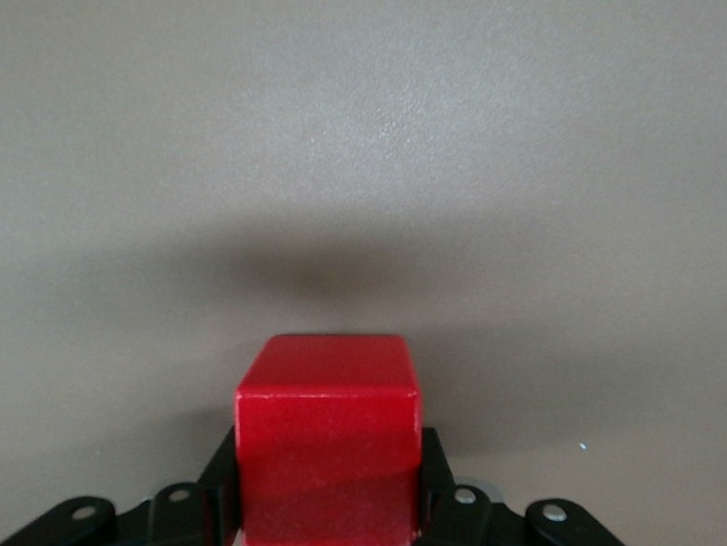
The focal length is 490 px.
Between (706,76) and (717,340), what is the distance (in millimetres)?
87

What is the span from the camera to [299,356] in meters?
0.145

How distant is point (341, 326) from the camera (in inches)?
6.32

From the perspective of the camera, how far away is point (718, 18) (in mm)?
148

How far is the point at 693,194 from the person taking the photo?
6.15 inches

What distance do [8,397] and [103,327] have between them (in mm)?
42

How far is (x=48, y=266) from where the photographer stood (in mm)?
155

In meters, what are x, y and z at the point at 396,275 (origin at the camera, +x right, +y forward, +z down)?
(0.011, 0.158, 0.001)

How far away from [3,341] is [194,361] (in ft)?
0.207

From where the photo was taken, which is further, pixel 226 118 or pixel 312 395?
pixel 226 118

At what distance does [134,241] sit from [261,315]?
0.154ft

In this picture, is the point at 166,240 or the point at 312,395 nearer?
the point at 312,395

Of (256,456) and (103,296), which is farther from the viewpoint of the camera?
(103,296)

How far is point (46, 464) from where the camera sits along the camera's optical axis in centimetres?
16.6

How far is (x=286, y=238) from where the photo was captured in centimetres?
15.6

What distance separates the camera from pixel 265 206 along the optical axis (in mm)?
154

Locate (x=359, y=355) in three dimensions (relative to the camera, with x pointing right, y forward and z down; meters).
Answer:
(-0.001, 0.147, 0.025)

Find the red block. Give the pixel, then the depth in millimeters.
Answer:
(325, 444), 127 millimeters
